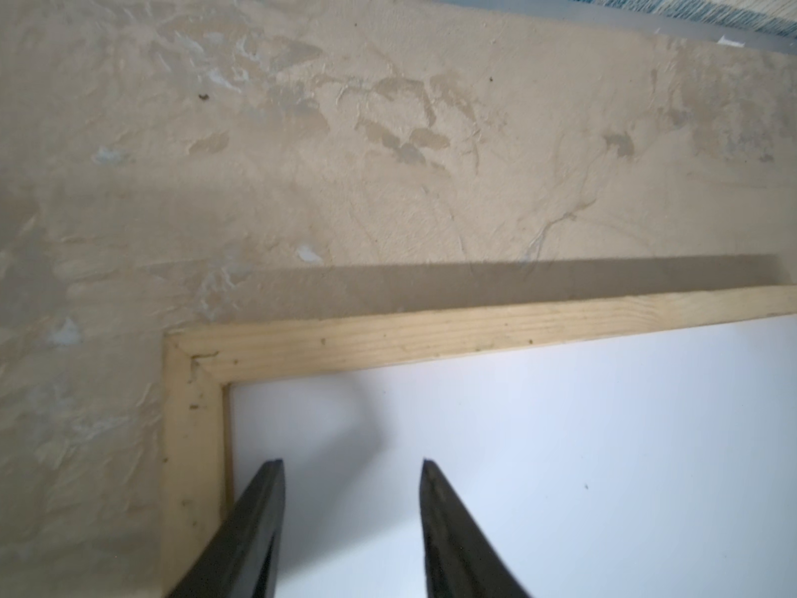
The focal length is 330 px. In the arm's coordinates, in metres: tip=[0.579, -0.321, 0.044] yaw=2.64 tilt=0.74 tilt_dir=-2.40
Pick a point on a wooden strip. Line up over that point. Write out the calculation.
Wooden strip: at (407, 337)
Going straight down, the gripper lands at: (329, 462)
Offset right in the image ≈ 0.024 m
Offset up in the image ≈ 0.039 m
Image right, in the arm's axes = (cos(yaw), sin(yaw)) = (cos(2.64), sin(2.64)) = (-0.877, 0.481)
Image up, in the arm's axes = (-sin(yaw), cos(yaw)) = (-0.481, -0.877)
Move = offset right × image right + offset up × image up = 0.024 × (-0.877, 0.481) + 0.039 × (-0.481, -0.877) = (-0.040, -0.023) m
New position = tip + move = (0.579, -0.321) + (-0.040, -0.023) = (0.539, -0.344) m
Length of the move = √((-0.040)² + (-0.023)²) = 0.046 m
Lined up before the move (within 0.02 m)? 0.046 ≥ 0.02, so no
